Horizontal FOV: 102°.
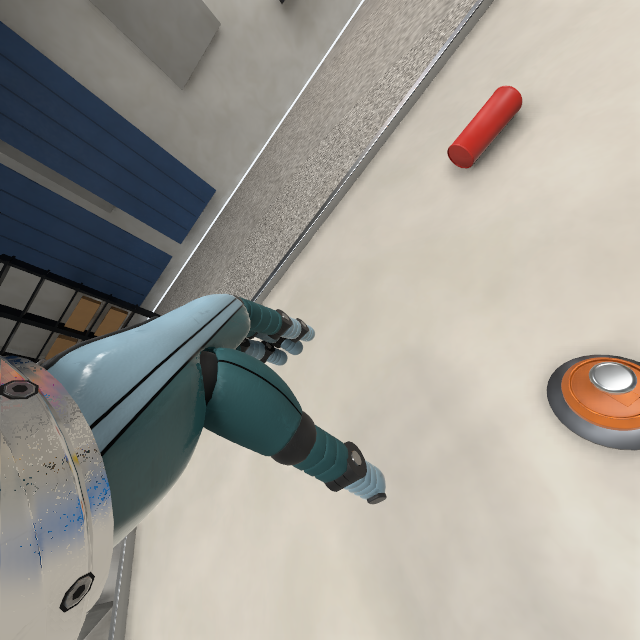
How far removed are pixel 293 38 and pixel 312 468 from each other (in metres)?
7.092

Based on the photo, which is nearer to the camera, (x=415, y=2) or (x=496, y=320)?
(x=496, y=320)

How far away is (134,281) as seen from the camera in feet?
18.658

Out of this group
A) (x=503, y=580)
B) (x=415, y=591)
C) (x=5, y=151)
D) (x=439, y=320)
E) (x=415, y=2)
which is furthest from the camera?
(x=5, y=151)

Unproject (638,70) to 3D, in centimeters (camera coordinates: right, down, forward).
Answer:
(49.6, -38.9, 40.4)

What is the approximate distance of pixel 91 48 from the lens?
3.941 m

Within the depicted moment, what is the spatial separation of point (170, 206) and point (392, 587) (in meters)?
6.389

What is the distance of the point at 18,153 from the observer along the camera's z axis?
4142 mm

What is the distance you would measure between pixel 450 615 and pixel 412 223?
0.639m

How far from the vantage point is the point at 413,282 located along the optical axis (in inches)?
20.72

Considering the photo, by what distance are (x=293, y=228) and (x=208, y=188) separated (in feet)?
11.752

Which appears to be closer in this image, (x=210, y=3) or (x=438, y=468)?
(x=438, y=468)

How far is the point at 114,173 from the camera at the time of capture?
4.657 meters

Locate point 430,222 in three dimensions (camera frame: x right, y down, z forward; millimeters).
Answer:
(238, -210, 560)

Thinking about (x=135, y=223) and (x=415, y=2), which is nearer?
(x=415, y=2)

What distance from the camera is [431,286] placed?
495 millimetres

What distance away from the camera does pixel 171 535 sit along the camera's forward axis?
28.69 inches

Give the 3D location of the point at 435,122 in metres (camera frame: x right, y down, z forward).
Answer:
(0.305, -0.522, 0.685)

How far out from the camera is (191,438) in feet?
0.213

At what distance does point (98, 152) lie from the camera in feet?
14.562

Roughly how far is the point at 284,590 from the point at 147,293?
679.4 centimetres

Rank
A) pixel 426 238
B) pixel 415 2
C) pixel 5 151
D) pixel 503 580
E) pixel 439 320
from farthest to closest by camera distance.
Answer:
1. pixel 5 151
2. pixel 415 2
3. pixel 426 238
4. pixel 439 320
5. pixel 503 580

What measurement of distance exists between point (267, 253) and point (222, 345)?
3188 millimetres
